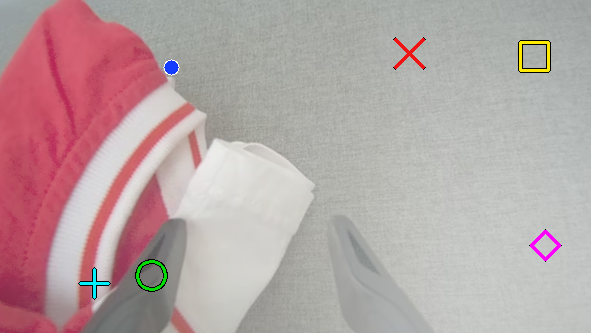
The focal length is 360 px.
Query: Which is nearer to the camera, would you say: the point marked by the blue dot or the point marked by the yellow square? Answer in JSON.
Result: {"estimate": "point marked by the yellow square"}
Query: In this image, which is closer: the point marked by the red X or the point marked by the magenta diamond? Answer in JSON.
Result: {"estimate": "point marked by the magenta diamond"}
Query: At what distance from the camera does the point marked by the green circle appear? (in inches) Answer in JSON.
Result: {"estimate_in": 3.1}
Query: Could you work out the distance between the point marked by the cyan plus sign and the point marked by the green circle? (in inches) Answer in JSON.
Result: {"estimate_in": 1.2}
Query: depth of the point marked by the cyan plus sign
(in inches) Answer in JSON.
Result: {"estimate_in": 3.8}
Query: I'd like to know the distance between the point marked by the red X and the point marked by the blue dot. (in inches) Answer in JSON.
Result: {"estimate_in": 5.0}
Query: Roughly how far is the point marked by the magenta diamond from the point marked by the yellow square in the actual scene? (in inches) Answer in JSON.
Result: {"estimate_in": 3.1}
